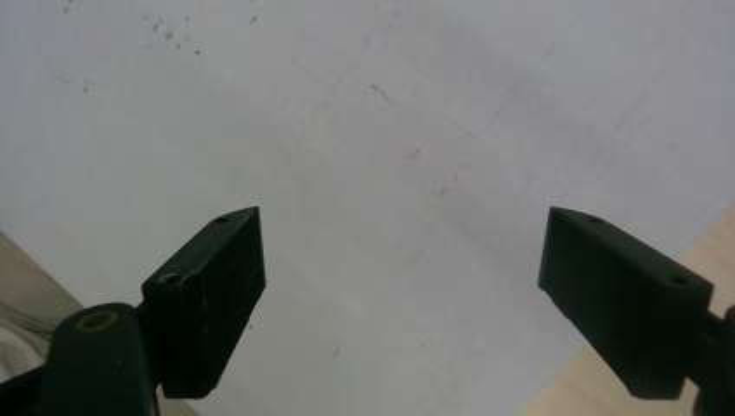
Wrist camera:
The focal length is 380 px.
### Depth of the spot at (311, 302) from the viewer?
That's 23.0 centimetres.

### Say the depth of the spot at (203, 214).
The spot at (203, 214) sits about 23.7 centimetres away.

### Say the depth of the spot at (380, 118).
I'd estimate 21.6 centimetres.

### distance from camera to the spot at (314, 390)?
About 23.4 centimetres.

